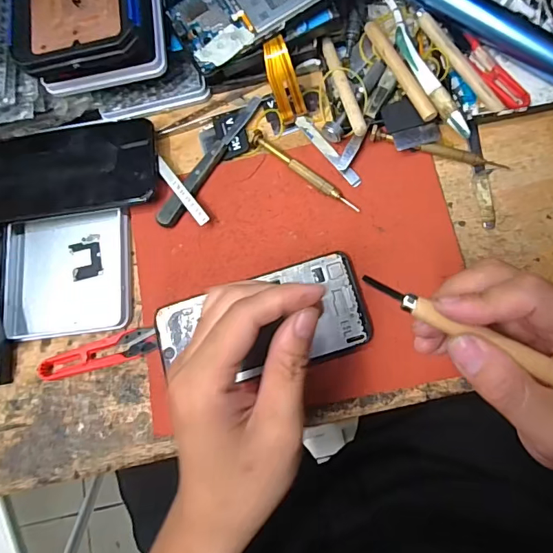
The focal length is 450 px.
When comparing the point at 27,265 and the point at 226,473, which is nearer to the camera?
the point at 226,473

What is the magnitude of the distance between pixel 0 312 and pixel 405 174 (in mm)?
344

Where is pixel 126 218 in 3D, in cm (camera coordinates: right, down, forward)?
(-12.4, -5.0, 38.3)

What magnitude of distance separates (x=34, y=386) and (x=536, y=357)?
1.183 ft

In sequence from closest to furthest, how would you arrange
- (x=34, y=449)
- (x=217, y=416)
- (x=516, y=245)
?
1. (x=217, y=416)
2. (x=516, y=245)
3. (x=34, y=449)

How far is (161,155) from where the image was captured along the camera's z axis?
15.31 inches

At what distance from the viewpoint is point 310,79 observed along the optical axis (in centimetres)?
38.2

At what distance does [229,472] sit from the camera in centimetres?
23.0

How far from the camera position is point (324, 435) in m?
1.02

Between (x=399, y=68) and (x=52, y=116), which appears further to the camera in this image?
(x=52, y=116)

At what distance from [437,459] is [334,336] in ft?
0.76

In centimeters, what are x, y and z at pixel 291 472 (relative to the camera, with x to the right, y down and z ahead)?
(0.8, 9.7, 23.9)

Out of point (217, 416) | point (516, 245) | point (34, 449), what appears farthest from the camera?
point (34, 449)

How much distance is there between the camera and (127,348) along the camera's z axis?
0.37 meters

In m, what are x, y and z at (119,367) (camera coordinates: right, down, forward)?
(-0.122, 0.070, 0.373)

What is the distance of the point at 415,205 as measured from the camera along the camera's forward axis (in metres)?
0.35

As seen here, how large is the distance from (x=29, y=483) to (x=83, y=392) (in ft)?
0.24

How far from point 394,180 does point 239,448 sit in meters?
0.23

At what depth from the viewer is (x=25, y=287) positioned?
0.40 meters

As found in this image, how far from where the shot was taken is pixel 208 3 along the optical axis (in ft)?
1.13

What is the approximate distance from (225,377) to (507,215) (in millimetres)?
253

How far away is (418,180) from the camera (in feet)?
1.15
